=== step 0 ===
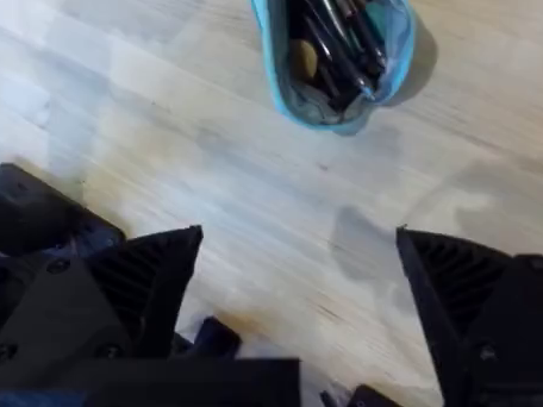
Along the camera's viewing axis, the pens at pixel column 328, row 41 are 14.4 in out.
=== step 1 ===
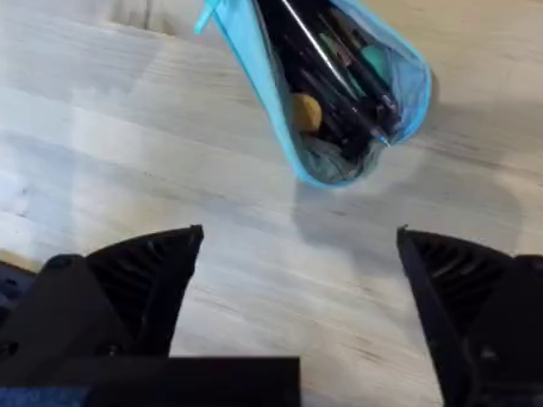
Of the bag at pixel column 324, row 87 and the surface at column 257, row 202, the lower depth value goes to the bag at pixel column 324, row 87.
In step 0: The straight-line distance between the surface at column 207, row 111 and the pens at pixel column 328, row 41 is 5.9 in.
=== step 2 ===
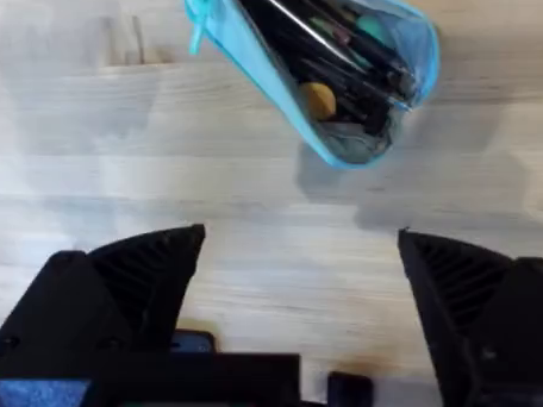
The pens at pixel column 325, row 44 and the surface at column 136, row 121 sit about 8.4 in from each other.
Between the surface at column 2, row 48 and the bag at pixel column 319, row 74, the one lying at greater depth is the surface at column 2, row 48.
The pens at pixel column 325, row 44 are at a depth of 13.6 in.
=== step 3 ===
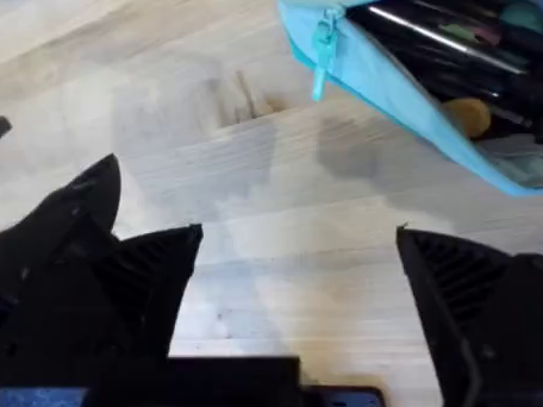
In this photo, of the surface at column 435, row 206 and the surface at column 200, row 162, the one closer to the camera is the surface at column 435, row 206.
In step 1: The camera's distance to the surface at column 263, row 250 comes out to 17.0 in.
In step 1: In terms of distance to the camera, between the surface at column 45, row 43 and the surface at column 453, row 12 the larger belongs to the surface at column 45, row 43.
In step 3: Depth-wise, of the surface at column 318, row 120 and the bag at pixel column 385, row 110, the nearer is the bag at pixel column 385, row 110.
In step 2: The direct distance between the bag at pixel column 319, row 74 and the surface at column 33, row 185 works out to 13.9 in.
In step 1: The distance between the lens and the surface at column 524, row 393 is 3.8 in.
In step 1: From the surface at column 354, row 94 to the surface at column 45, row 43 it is 12.9 in.
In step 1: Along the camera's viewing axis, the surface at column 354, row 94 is 13.9 in out.
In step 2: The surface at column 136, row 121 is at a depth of 17.7 in.
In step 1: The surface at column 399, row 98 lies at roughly 12.8 in from the camera.
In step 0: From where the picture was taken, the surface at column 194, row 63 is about 17.9 in away.
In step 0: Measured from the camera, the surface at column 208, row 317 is 18.8 in away.
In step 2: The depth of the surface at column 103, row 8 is 16.9 in.
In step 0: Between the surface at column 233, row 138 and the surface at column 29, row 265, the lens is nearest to the surface at column 233, row 138.
